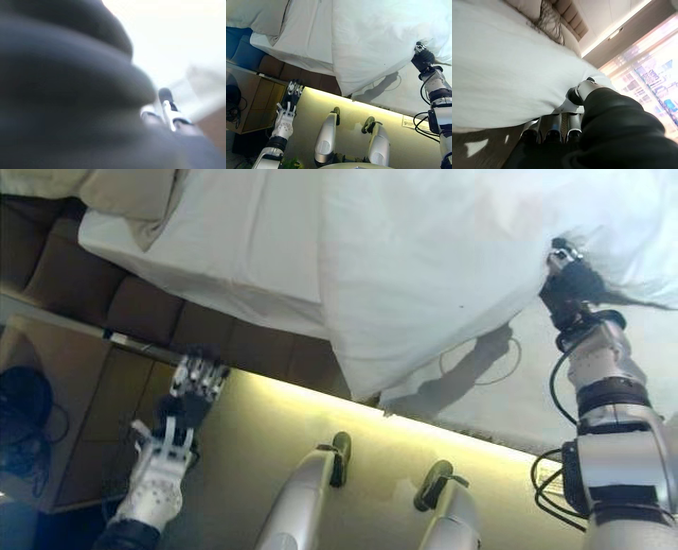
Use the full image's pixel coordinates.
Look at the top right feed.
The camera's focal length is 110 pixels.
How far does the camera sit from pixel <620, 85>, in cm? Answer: 239
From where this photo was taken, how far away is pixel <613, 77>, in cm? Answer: 248
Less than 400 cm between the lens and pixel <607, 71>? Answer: yes
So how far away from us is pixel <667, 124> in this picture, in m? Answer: 1.88
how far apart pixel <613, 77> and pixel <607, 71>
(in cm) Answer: 20
